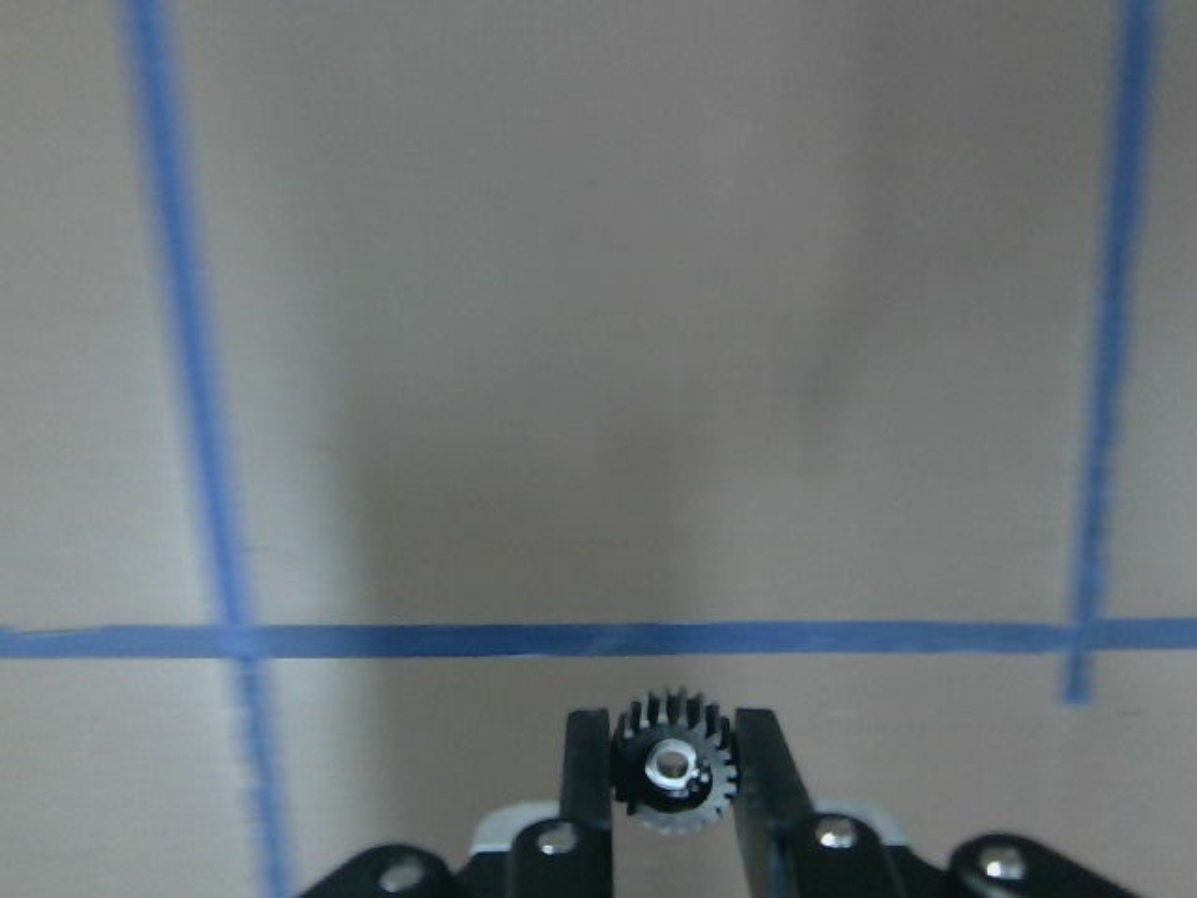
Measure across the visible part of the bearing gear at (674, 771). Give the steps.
True size ≈ 2.4 cm
Endpoints: (664, 691), (682, 834)
Apparent size = √((682 - 664)² + (834 - 691)²) = 144 px
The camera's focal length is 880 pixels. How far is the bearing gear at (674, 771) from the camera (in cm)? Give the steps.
Distance from the camera = focal length × true size / apparent size = 880 × 2.4 / 144 = 14.7 cm
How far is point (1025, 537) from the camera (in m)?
0.259
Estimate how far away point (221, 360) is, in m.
0.238
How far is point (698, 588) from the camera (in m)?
0.260
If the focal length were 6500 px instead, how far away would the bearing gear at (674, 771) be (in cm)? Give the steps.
Distance from the camera = focal length × true size / apparent size = 6500 × 2.4 / 144 = 108.3 cm
